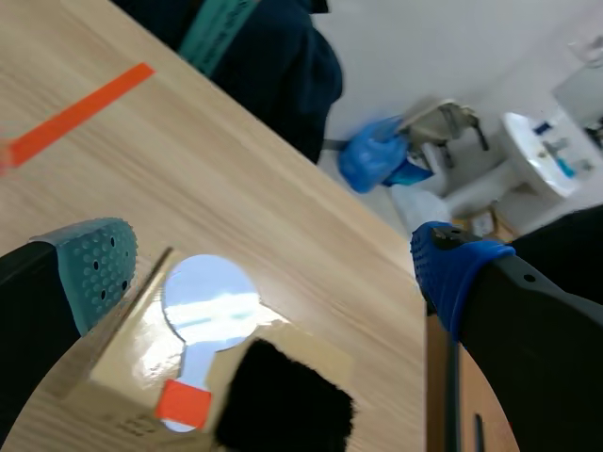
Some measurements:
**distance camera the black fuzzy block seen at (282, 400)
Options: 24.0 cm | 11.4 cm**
24.0 cm

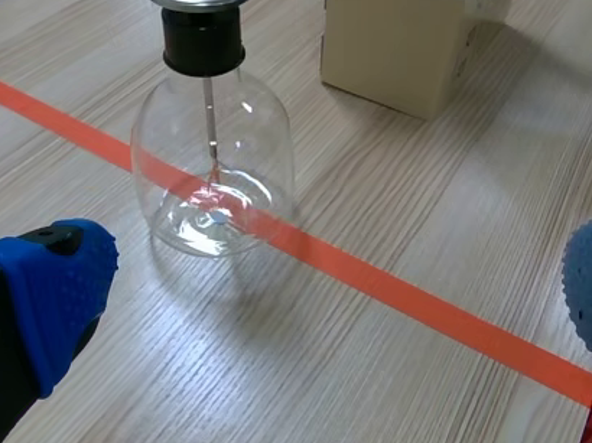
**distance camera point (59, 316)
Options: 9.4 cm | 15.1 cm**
9.4 cm

